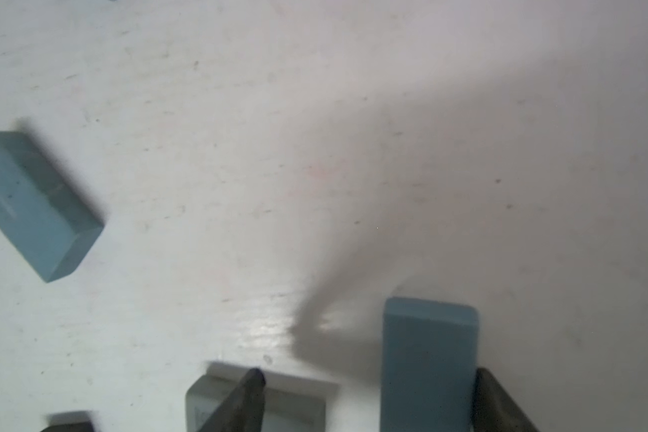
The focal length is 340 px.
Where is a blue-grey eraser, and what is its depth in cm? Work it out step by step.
Location: (429, 345)
Opposite edges: (381, 386), (473, 392)
Apparent size = √((473 − 381)² + (392 − 386)²) = 92 px
Real size ≈ 2.4 cm
Distance from the camera = focal length × real size / apparent size = 340 × 2.4 / 92 = 8.9 cm
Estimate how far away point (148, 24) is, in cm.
9.9
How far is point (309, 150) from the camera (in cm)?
9.5
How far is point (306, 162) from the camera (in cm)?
9.6
